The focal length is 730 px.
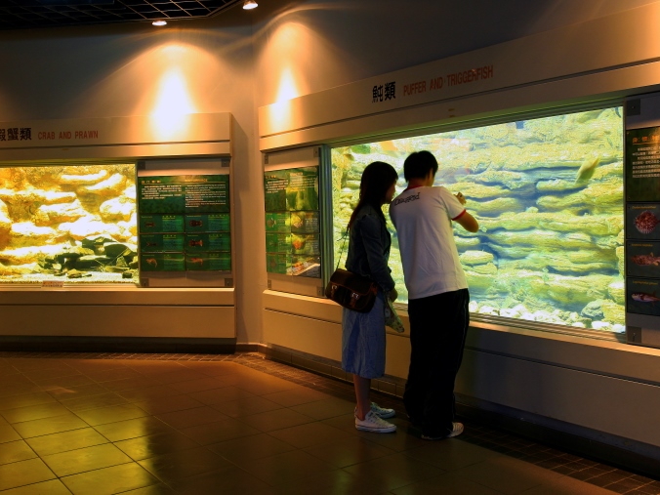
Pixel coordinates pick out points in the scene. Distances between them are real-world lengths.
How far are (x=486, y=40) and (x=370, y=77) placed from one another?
1343mm

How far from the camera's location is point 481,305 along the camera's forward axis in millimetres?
5527

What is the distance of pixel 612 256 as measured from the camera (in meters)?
4.55

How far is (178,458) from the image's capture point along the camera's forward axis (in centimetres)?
472

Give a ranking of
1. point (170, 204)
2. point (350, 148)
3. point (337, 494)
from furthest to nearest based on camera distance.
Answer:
point (170, 204) > point (350, 148) > point (337, 494)

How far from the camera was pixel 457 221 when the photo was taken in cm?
487

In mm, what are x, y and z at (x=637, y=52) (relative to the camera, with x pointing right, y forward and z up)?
(1704, 3991, 1083)

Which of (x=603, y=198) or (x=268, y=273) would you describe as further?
(x=268, y=273)

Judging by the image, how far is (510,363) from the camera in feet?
16.2

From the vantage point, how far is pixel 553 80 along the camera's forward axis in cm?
454

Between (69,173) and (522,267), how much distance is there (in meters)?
6.08

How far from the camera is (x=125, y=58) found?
8.55m

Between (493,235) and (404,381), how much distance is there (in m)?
1.45

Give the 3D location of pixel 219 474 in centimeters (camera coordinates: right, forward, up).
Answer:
(-67, 439, -137)

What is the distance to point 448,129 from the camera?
18.2 feet

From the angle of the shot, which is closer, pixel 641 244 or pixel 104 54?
pixel 641 244

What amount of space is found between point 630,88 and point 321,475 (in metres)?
2.86

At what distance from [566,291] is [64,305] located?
610cm

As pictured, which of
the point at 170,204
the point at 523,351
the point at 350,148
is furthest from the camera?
the point at 170,204

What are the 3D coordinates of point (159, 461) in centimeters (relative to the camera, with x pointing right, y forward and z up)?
(-109, 467, -137)

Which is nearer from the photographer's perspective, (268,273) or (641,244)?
(641,244)

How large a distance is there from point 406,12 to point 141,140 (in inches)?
150

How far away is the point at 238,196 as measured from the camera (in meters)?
8.35
